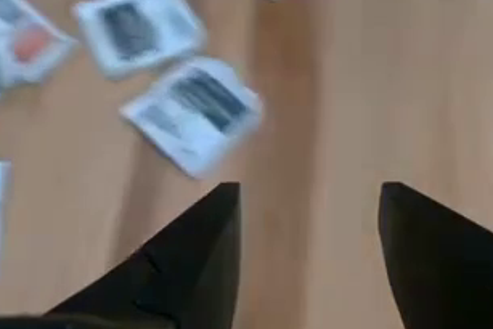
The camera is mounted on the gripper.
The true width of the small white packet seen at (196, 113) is 0.055 m.
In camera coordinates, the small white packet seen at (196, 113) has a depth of 0.259 m.
